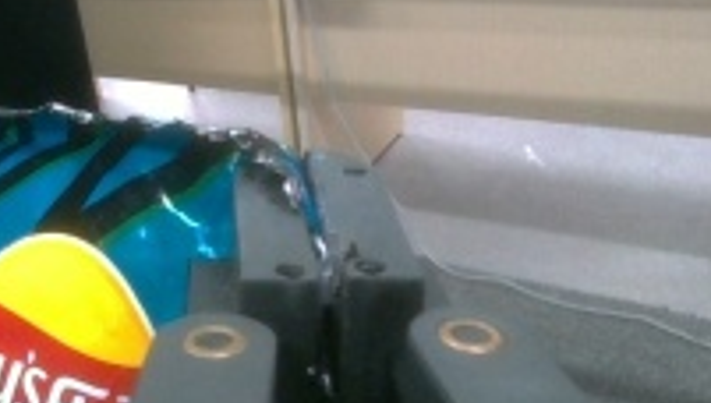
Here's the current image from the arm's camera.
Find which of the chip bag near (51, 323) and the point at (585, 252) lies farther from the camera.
The point at (585, 252) lies farther out.

